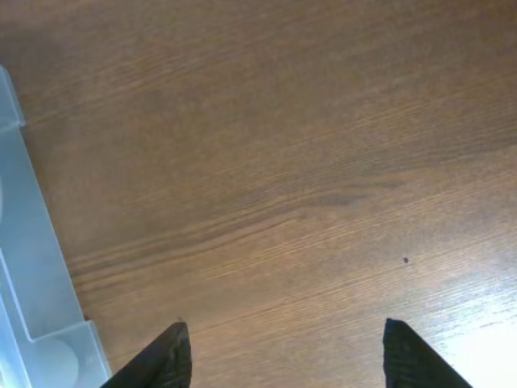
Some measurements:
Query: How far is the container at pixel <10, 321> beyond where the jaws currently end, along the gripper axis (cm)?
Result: 13.4
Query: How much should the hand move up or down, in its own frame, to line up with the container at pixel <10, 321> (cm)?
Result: down 11.5
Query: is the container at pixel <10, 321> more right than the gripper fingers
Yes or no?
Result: No.
